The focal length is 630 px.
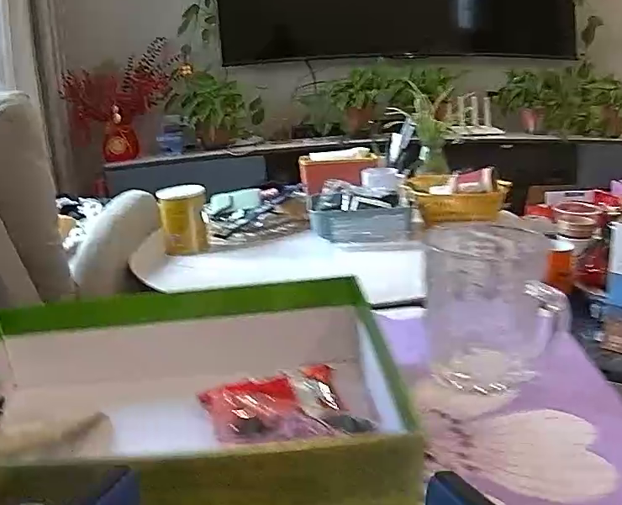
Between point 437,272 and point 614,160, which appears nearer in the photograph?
point 437,272

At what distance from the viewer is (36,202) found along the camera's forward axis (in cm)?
77.4

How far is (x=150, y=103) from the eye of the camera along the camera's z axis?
2515 millimetres

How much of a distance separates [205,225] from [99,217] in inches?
7.58

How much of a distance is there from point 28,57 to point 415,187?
5.938 feet

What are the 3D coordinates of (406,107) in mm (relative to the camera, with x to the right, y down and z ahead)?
(393, -605, 2519)

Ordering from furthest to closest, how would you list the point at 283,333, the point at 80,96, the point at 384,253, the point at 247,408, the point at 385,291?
the point at 80,96, the point at 384,253, the point at 385,291, the point at 283,333, the point at 247,408

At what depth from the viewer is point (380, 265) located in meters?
0.974

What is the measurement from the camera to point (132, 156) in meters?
2.541

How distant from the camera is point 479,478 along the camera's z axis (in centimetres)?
31.1

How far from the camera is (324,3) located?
2463mm

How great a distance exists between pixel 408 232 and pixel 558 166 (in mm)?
1723

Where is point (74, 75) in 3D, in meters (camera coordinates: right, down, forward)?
(-0.995, -0.782, 2.471)

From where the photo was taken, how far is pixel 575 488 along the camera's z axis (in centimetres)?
29.3

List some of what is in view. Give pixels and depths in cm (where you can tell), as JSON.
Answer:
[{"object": "red packet", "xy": [268, 402], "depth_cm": 35.1}, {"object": "cluttered white table", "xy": [302, 259], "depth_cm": 102.5}, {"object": "long pale packet", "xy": [24, 439]}, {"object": "glass jug", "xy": [482, 309]}]

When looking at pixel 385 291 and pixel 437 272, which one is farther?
pixel 385 291

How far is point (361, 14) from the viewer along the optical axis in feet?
8.137

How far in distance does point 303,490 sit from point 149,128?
8.183 ft
